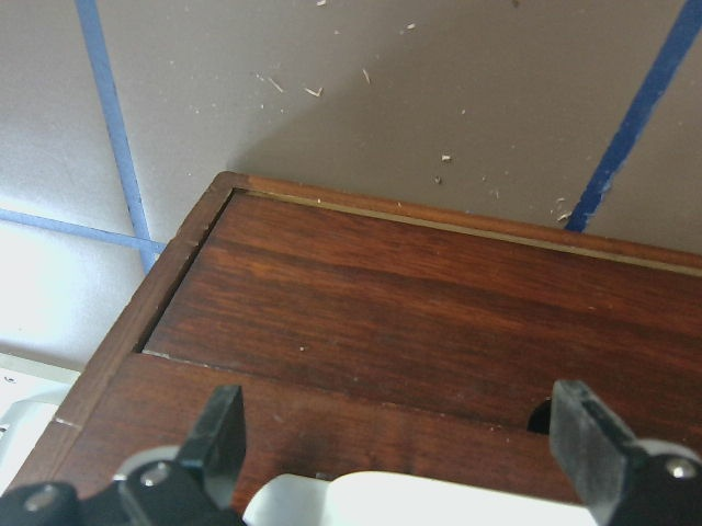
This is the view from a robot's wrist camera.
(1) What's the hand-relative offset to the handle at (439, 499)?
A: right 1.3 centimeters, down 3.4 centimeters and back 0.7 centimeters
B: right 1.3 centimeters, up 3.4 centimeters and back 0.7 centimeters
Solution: A
